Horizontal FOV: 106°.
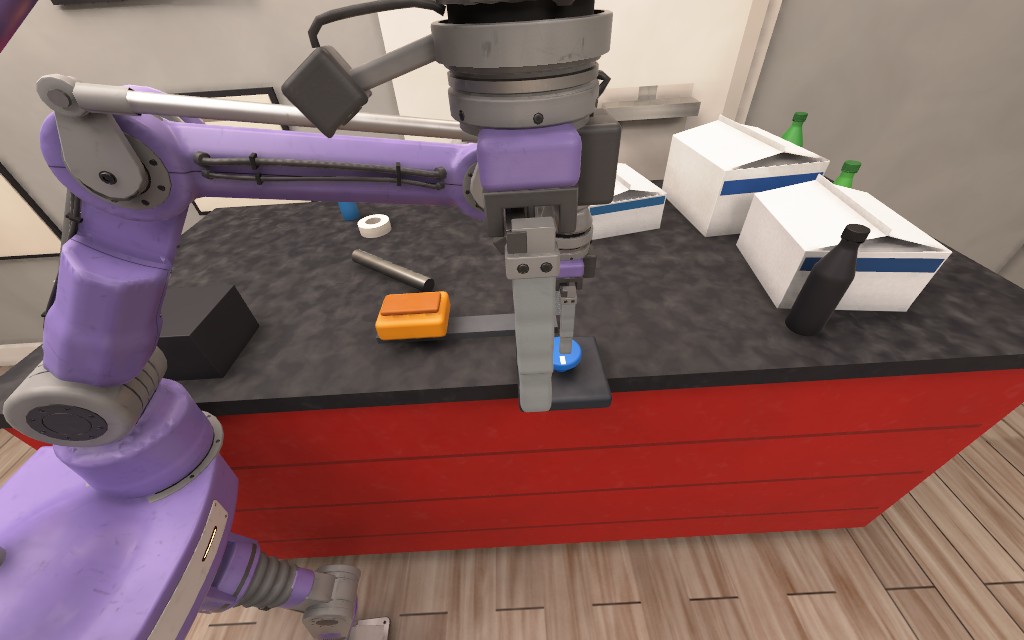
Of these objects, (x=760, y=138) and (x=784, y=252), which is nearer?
(x=784, y=252)

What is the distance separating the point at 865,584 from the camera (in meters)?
1.131

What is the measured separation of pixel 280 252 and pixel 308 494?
0.648 m

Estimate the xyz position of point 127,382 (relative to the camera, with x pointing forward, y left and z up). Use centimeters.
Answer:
(48.7, 48.0, -7.8)

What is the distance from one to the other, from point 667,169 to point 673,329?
2.177ft

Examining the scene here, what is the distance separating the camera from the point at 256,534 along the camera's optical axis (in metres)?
1.097

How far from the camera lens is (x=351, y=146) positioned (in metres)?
0.370

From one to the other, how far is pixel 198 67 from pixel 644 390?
166.1 centimetres

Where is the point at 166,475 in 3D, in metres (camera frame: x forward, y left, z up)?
(0.555, 0.491, -0.221)

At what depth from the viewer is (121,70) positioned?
49.54 inches

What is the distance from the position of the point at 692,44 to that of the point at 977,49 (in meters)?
0.989

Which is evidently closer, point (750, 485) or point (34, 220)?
point (750, 485)

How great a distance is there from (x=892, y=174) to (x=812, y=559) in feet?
4.899

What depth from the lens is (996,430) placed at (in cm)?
147.6

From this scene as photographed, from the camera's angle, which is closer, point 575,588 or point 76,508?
point 76,508

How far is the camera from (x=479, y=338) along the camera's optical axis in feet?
2.555

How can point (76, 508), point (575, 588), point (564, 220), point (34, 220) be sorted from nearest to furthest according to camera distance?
point (564, 220) → point (76, 508) → point (575, 588) → point (34, 220)

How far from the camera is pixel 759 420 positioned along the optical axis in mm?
815

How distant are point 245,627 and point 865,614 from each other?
175.2cm

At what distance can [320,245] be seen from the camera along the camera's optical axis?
1110 mm

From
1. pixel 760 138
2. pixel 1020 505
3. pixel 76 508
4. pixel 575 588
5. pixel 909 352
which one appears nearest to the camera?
pixel 76 508

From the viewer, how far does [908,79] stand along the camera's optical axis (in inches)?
53.00

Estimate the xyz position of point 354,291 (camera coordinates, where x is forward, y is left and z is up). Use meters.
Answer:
(0.927, 0.374, 0.068)
